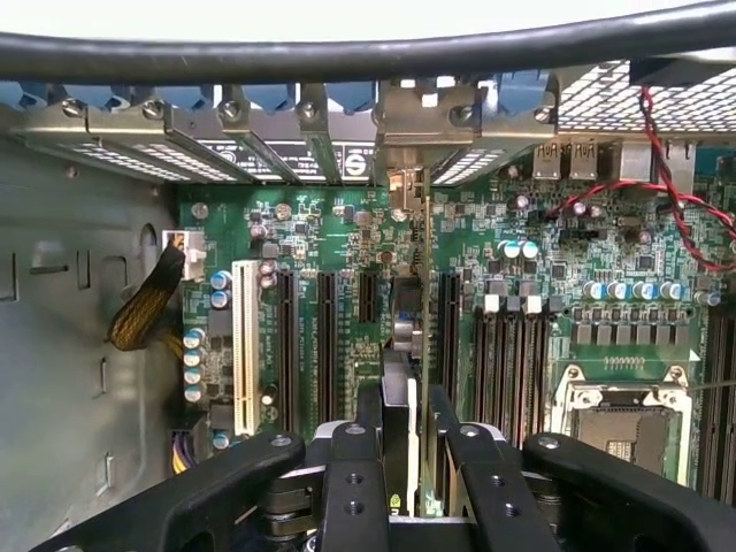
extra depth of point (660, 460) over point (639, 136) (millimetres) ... 48
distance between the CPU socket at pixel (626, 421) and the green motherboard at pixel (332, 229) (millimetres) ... 185
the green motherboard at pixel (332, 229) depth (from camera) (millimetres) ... 230
